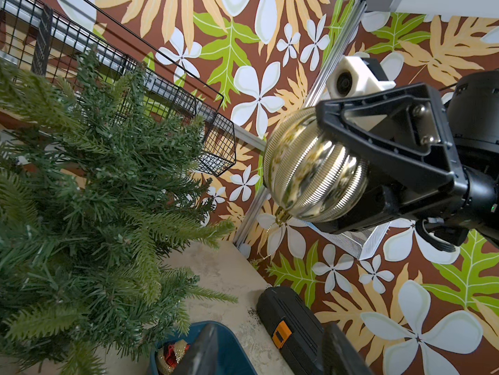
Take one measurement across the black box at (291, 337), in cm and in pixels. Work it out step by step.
True size ≈ 13.4 cm
Endpoints: (277, 347), (318, 321)
Apparent size = √((318 - 277)² + (347 - 321)²) = 49 px
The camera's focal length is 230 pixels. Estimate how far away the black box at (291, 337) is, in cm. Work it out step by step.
Distance from the camera = focal length × true size / apparent size = 230 × 13.4 / 49 = 62.9 cm
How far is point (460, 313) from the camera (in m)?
0.564
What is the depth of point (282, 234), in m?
0.903
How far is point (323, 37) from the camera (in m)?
0.779
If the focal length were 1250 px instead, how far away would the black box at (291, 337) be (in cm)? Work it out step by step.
Distance from the camera = focal length × true size / apparent size = 1250 × 13.4 / 49 = 341.8 cm
